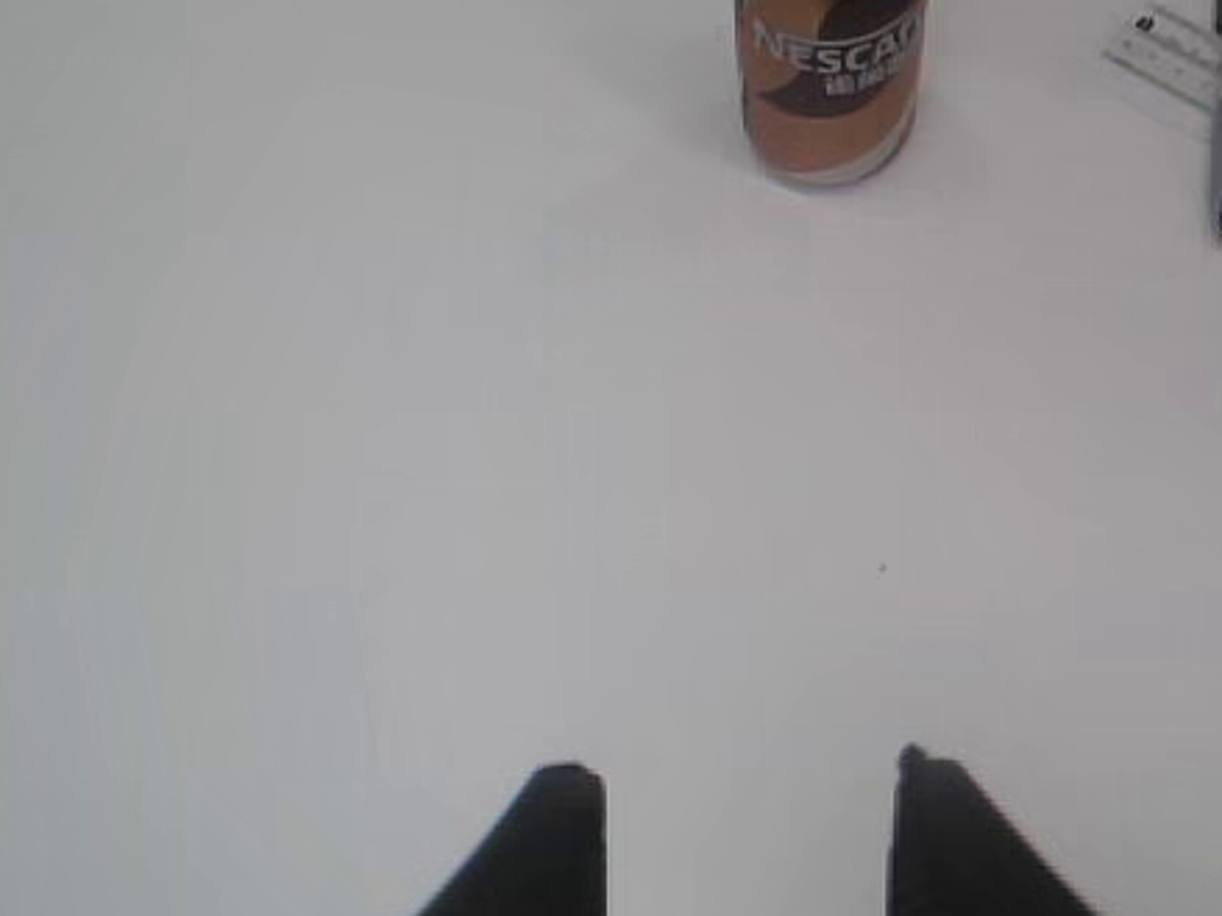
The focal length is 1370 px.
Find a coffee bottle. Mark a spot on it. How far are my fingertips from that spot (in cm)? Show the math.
Where the fingertips would meet: pixel (748, 861), depth: about 12.0 cm
Coffee bottle: pixel (828, 34), depth: about 39.5 cm
Forward = object depth - fingertip depth = 39.5 - 12.0 = 27.5 cm
Right of the fingertips: about 2.8 cm
Down from the fingertips: about -16.5 cm
Distance = sqrt(forward^2 + right^2 + down^2) = sqrt(27.5^2 + 2.8^2 + (-16.5)^2) = 32.2 cm
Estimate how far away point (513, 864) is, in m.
0.098
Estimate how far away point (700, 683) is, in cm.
39.0
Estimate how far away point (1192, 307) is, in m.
0.433
